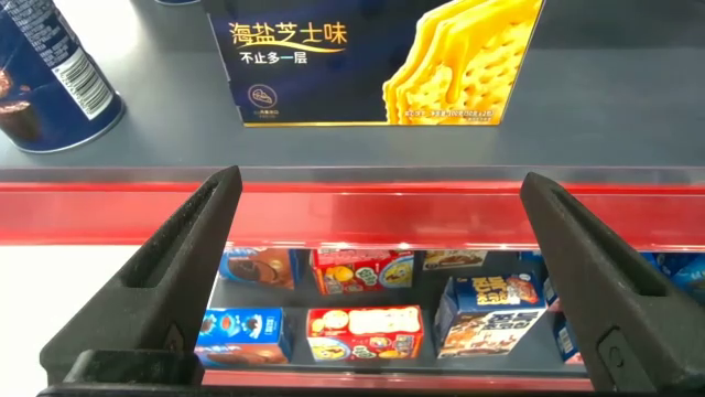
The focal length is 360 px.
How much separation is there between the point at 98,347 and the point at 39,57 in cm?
19.8

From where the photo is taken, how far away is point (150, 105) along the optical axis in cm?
23.8

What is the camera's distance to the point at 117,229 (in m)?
0.213

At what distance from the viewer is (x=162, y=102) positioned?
9.43 inches

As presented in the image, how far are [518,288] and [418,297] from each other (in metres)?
0.176

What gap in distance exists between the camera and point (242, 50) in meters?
0.185

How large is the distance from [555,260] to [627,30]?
0.292m

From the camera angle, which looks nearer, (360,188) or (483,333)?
(360,188)

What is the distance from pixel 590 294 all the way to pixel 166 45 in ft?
1.049

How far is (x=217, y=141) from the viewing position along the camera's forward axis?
0.216m

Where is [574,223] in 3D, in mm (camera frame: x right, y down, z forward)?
(60, 6, 96)

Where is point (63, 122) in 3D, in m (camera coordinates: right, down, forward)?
(-0.167, -0.046, 0.205)

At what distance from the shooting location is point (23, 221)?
0.213 m

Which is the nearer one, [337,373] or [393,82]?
[393,82]

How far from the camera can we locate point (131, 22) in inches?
12.14

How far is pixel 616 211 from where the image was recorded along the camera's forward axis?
0.203m

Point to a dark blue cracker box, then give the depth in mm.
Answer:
(375, 61), 187 mm

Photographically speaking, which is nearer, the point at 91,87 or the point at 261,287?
the point at 91,87
